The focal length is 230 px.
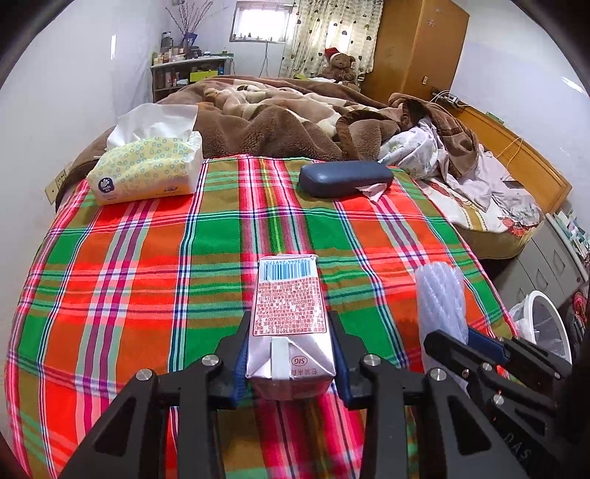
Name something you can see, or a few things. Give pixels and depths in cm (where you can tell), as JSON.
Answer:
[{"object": "dark blue glasses case", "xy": [345, 177]}, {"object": "plastic liner", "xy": [542, 320]}, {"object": "plaid bedspread", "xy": [148, 258], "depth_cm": 16.9}, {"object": "tissue pack", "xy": [148, 169], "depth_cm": 19.2}]

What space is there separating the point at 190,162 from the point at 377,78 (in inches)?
95.79

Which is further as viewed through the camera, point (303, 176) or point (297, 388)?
point (303, 176)

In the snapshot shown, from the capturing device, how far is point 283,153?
40.2 cm

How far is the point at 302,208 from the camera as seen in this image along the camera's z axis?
235mm

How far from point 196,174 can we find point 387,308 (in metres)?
0.24

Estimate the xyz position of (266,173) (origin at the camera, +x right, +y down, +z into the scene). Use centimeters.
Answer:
(-3.2, -10.7, 27.3)

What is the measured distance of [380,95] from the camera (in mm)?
1684

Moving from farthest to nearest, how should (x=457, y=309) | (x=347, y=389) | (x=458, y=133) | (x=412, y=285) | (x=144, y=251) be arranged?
(x=458, y=133) → (x=412, y=285) → (x=144, y=251) → (x=457, y=309) → (x=347, y=389)

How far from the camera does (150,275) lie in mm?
159

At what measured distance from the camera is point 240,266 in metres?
0.18

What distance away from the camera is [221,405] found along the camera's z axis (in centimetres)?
6.5

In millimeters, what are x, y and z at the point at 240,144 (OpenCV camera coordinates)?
(-92, -204, 365)

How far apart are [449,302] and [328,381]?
101 mm

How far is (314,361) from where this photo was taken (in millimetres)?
83

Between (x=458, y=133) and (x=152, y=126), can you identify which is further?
(x=458, y=133)

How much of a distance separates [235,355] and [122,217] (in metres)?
0.22

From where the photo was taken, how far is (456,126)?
0.71 metres
